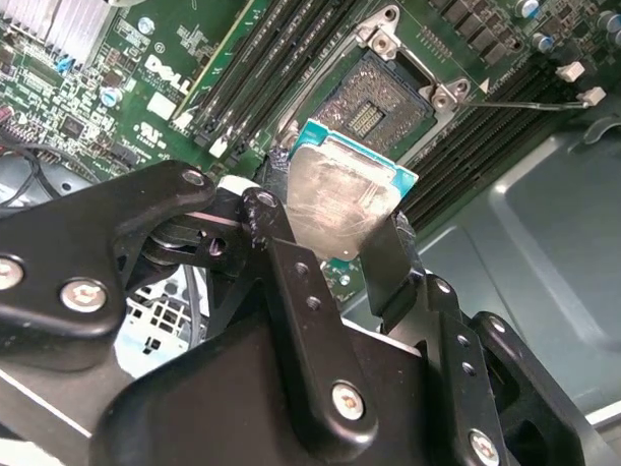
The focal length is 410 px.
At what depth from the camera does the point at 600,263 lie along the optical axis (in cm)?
17.9

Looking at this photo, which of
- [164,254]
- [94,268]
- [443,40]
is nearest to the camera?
[94,268]

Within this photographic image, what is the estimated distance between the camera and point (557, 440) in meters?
0.089

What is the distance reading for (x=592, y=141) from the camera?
0.699ft

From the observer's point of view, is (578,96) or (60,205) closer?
(60,205)

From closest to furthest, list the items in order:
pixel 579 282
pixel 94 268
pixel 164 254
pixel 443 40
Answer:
pixel 94 268
pixel 164 254
pixel 579 282
pixel 443 40

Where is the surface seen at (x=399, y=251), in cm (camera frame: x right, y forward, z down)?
(3.0, 13.4, 0.6)

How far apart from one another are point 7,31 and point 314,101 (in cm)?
16.3

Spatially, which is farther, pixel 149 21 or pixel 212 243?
pixel 149 21

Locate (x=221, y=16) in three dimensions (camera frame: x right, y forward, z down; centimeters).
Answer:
(-4.5, 20.0, -10.9)

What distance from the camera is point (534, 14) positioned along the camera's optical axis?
19.4 centimetres

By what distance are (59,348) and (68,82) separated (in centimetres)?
21.5

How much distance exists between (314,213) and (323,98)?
100 mm

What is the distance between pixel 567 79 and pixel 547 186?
0.057 m

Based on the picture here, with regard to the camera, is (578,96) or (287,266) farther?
(578,96)

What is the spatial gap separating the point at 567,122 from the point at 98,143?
0.277 m

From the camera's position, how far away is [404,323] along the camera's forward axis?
113mm

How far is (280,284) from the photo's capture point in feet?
0.262

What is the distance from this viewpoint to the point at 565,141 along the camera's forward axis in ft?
0.758

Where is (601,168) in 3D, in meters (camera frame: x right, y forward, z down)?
(0.148, 0.205, -0.033)

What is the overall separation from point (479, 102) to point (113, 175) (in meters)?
0.224

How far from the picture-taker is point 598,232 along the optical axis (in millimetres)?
187

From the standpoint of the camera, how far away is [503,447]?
7.1 centimetres
